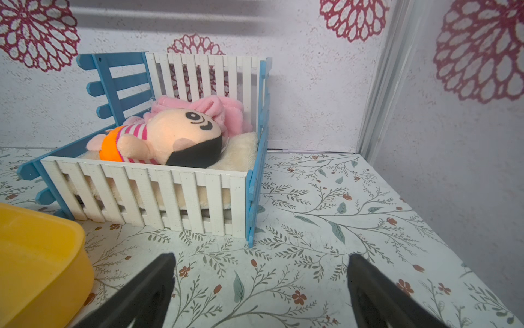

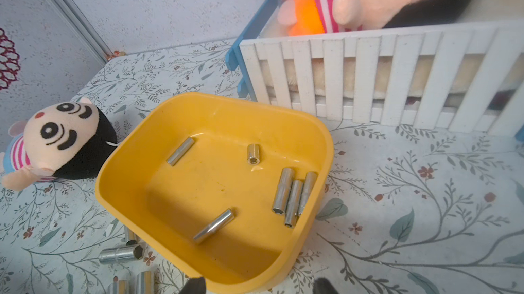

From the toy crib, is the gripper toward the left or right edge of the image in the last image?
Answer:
left
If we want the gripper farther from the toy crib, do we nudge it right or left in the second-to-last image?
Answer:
right
